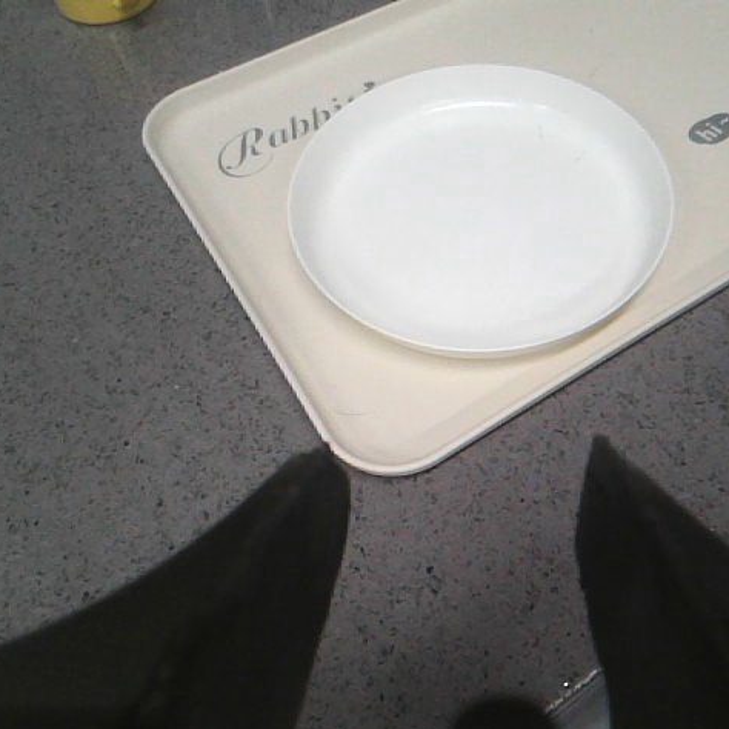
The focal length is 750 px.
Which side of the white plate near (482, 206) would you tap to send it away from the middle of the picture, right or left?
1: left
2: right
1
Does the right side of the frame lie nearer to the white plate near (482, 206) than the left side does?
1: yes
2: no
1
